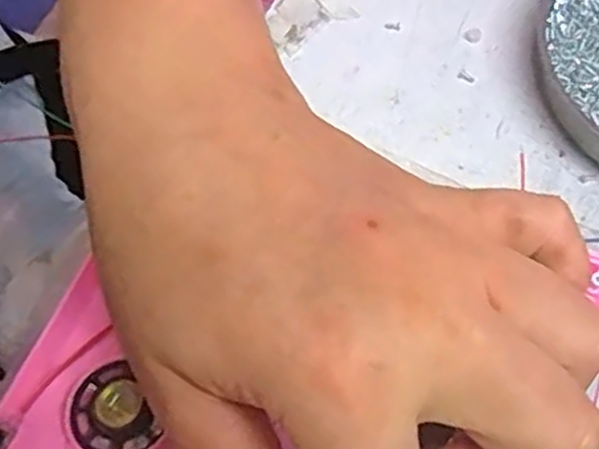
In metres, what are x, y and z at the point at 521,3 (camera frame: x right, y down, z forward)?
(0.102, -0.103, 0.339)

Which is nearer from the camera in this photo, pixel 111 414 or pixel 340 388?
pixel 340 388

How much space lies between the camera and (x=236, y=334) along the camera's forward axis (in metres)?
0.16

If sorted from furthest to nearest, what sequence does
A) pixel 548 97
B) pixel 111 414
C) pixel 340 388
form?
pixel 548 97, pixel 111 414, pixel 340 388

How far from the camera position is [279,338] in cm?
15.7

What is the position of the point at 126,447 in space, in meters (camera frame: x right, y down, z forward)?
(-0.048, 0.063, 0.230)

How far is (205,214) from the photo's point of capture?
0.557ft

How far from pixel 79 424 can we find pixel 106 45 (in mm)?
110

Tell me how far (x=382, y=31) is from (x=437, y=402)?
222 millimetres

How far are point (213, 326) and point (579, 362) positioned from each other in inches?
3.15

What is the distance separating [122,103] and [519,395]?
112 mm

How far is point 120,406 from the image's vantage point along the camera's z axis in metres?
0.23

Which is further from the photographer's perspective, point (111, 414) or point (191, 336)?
point (111, 414)

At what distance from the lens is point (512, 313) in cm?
16.7

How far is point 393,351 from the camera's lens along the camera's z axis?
158 millimetres

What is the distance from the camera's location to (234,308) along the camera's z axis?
162 millimetres

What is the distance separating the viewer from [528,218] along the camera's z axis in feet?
0.62

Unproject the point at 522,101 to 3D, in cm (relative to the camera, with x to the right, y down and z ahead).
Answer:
(9.5, -5.3, 31.6)

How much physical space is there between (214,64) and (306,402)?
88mm

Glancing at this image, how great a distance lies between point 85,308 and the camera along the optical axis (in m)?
0.25

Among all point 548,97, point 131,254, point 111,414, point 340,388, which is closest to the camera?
point 340,388

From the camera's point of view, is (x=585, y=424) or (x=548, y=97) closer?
(x=585, y=424)
